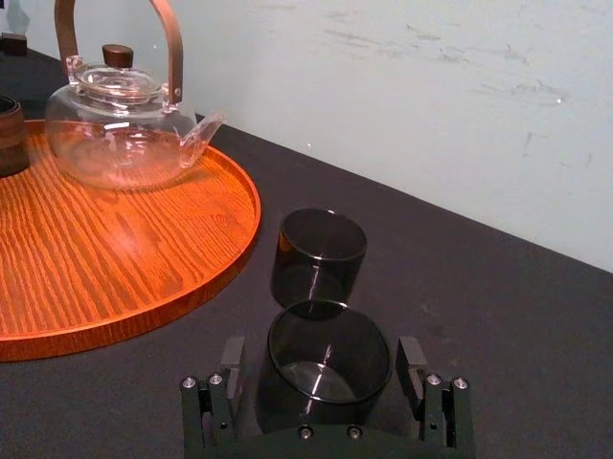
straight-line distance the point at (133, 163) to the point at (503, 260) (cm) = 38.5
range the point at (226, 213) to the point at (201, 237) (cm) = 4.6
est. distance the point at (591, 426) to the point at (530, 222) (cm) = 25.9
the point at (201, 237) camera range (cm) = 33.0
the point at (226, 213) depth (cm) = 36.8
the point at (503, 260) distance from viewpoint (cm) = 39.9
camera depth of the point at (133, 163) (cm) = 34.9
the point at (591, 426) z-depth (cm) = 24.7
